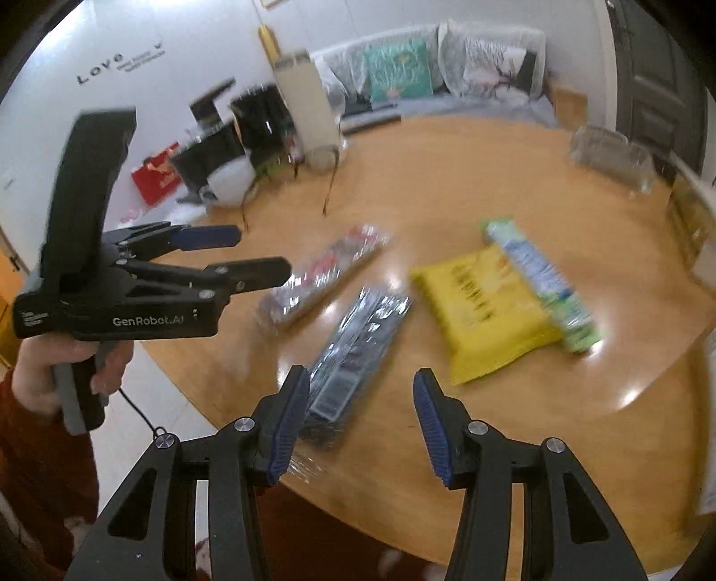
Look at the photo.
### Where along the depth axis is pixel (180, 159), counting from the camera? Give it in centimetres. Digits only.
38.0

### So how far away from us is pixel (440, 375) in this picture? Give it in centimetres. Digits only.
15.0

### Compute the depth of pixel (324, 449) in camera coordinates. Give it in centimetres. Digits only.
13.7

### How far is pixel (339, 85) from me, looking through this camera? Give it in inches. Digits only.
53.7

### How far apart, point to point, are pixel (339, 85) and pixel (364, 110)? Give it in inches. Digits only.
18.6

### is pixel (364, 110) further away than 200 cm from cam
No.

